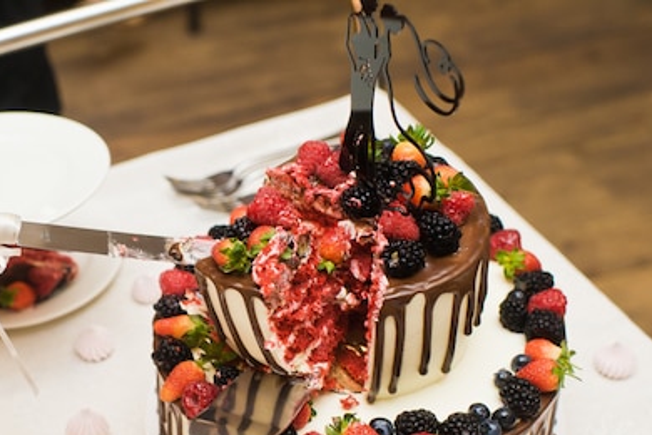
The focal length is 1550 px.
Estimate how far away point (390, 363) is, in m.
1.04
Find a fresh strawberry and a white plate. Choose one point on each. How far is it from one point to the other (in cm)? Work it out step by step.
Fresh strawberry: pixel (549, 368), depth ≈ 105.0 cm
White plate: pixel (12, 320), depth ≈ 128.6 cm
Offset in the image plane ≈ 38.7 cm
Depth offset = 128.6 - 105.0 = 23.6 cm
Distance = √(offset in the image plane² + depth offset²) = √(38.7² + 23.6²) = 45.3 cm
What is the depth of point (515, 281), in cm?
113.8
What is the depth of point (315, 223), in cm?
104.6
